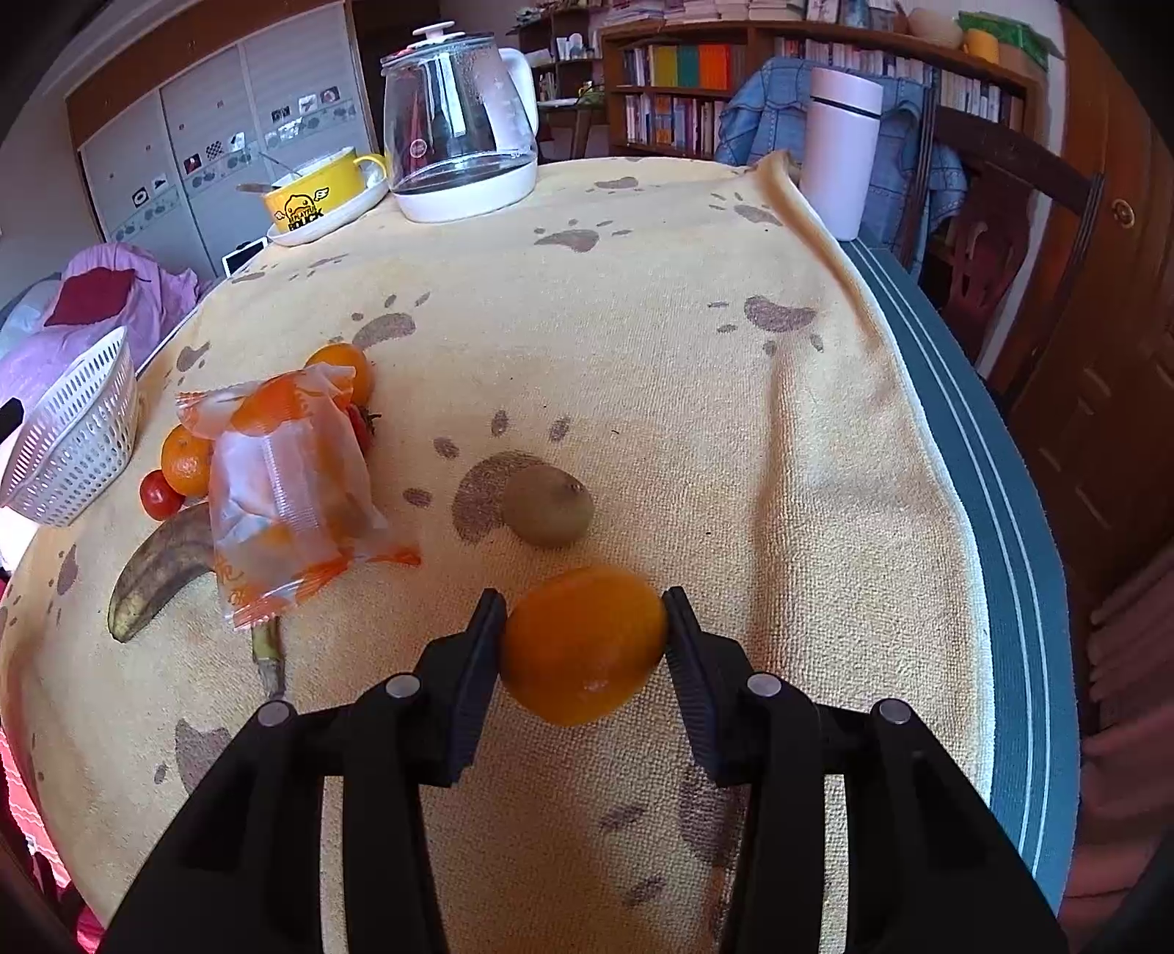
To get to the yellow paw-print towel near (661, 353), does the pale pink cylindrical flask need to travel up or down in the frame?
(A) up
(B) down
B
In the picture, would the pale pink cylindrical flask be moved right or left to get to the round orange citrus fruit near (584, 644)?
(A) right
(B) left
B
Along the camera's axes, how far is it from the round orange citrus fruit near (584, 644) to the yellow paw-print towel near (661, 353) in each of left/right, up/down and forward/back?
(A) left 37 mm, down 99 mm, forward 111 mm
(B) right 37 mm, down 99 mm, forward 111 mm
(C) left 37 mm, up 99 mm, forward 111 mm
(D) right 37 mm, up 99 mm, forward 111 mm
D
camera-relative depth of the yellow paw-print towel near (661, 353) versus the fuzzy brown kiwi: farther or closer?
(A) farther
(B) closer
A
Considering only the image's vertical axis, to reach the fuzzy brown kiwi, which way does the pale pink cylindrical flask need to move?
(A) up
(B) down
B
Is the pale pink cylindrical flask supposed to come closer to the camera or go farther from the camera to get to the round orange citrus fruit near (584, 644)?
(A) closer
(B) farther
A
